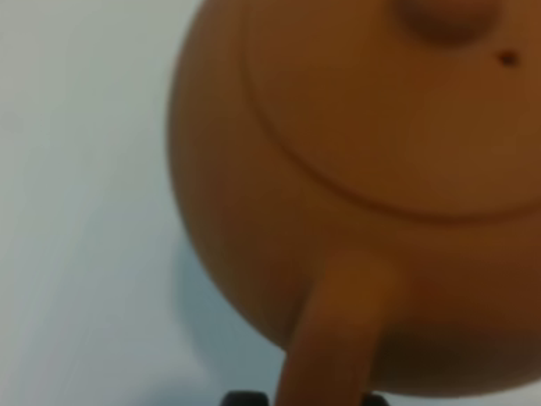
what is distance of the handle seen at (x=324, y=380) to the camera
Estimated at 97 mm.

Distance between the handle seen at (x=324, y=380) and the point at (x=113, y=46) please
Around 307 mm, point to point.

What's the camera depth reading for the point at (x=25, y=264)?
Approximately 345 mm.

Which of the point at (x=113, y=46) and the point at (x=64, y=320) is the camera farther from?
the point at (x=113, y=46)

